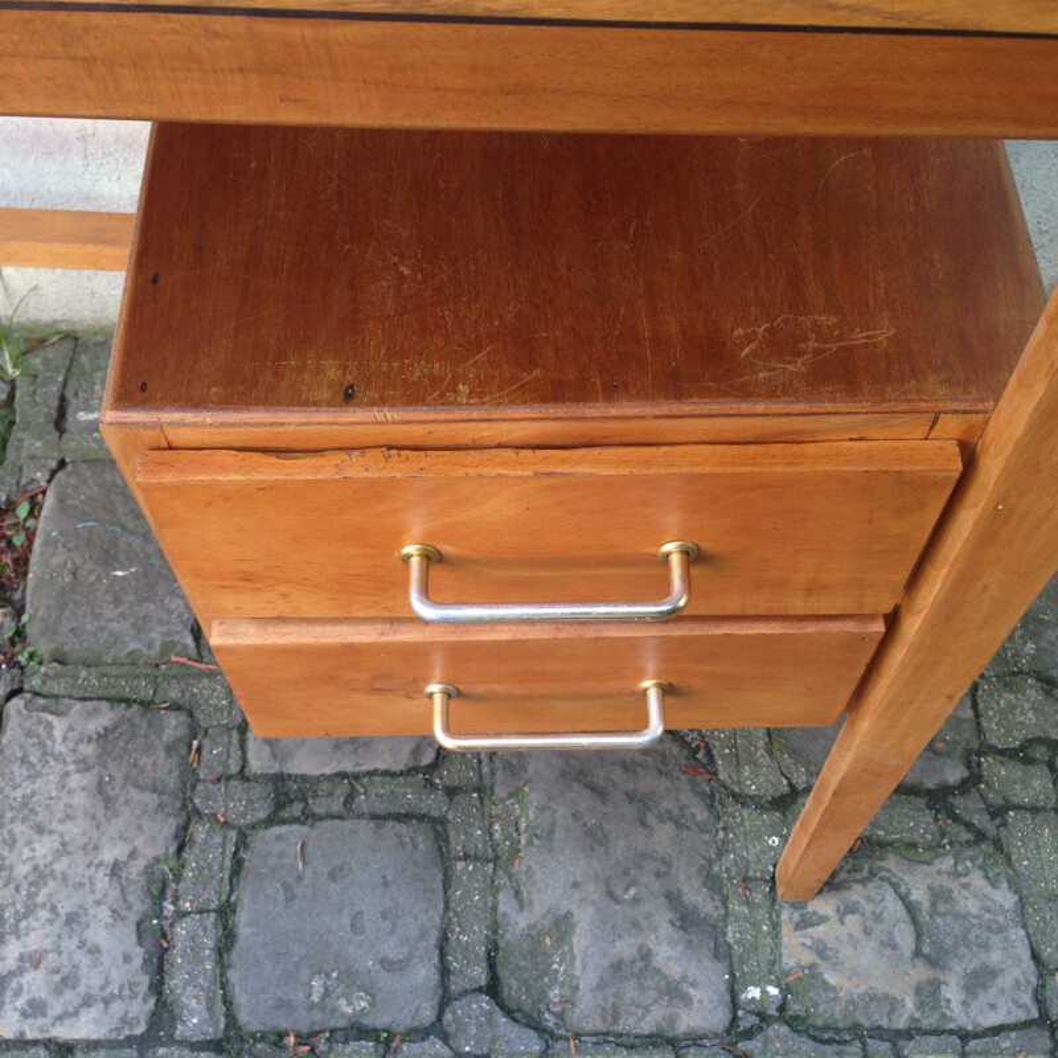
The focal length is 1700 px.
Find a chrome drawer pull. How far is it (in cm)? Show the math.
Pixel: (549, 611)
Endpoints: (409, 598), (689, 593)
Span in pixels = √((689 - 409)² + (598 - 593)²) = 280 px
Real span ≈ 13.2 cm
Depth = focal length × real span / span in pixels = 1700 × 13.2 / 280 = 80.1 cm
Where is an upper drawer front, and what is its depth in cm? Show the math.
Pixel: (548, 528)
Endpoints: (164, 534), (938, 515)
Span in pixels = √((938 - 164)² + (534 - 515)²) = 774 px
Real span ≈ 35.9 cm
Depth = focal length × real span / span in pixels = 1700 × 35.9 / 774 = 78.9 cm
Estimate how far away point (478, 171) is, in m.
0.865
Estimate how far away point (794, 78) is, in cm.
61.7
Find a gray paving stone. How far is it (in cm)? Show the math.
Pixel: (610, 894)
Endpoints: (578, 754), (642, 1032)
Span in pixels = √((642 - 578)² + (1032 - 754)²) = 285 px
Real span ≈ 18.8 cm
Depth = focal length × real span / span in pixels = 1700 × 18.8 / 285 = 112.1 cm
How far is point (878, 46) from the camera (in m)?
0.609
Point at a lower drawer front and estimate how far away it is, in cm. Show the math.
Pixel: (540, 676)
Endpoints: (228, 676), (862, 671)
Span in pixels = √((862 - 228)² + (676 - 671)²) = 634 px
Real span ≈ 34.1 cm
Depth = focal length × real span / span in pixels = 1700 × 34.1 / 634 = 91.4 cm
